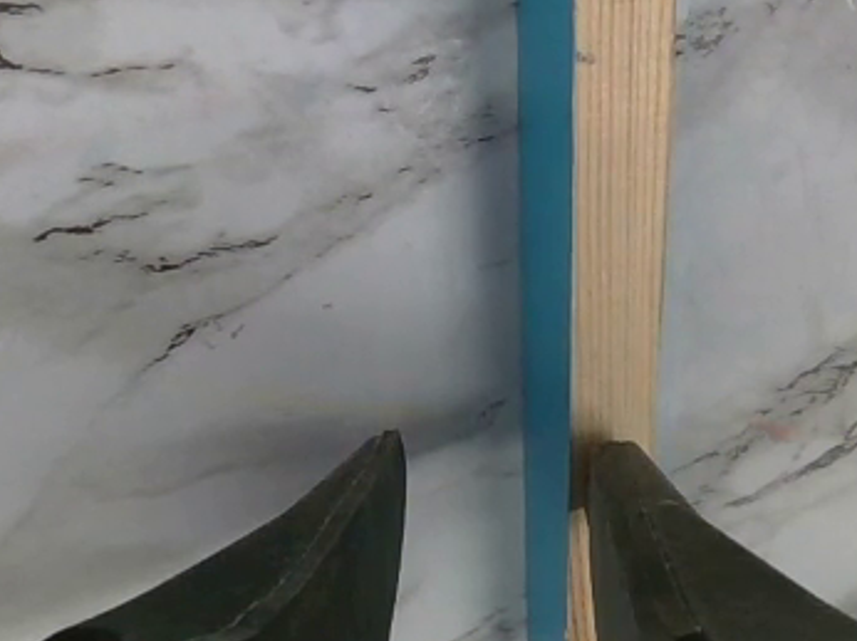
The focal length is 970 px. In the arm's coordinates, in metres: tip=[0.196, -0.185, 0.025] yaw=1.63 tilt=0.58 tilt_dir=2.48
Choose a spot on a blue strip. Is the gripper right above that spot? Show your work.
Blue strip: at (546, 332)
Spot straight below the gripper: (469, 418)
Error right in the picture ≈ 0.009 m
Error up in the picture ≈ 0.018 m
Picture right, in the arm's axes = (cos(yaw), sin(yaw)) = (cos(1.63), sin(1.63)) = (-0.059, 0.998)
Picture up, in the arm's axes = (-sin(yaw), cos(yaw)) = (-0.998, -0.059)
Move = error right · picture right + error up · picture up = 0.009 · (-0.059, 0.998) + 0.018 · (-0.998, -0.059) = (-0.018, 0.008) m
New position = tip + move = (0.196, -0.185) + (-0.018, 0.008) = (0.178, -0.177) m
Length of the move = √((-0.018)² + 0.008²) = 0.01970 m
Lined up (within 0.02 m)? 0.01970 < 0.02, so yes
